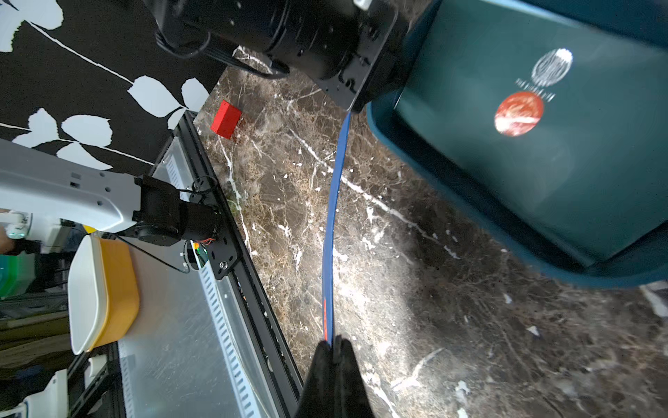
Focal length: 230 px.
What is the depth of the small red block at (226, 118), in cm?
41.1
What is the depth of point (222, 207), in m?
0.447
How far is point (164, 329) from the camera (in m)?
0.494
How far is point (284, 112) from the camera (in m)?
0.398
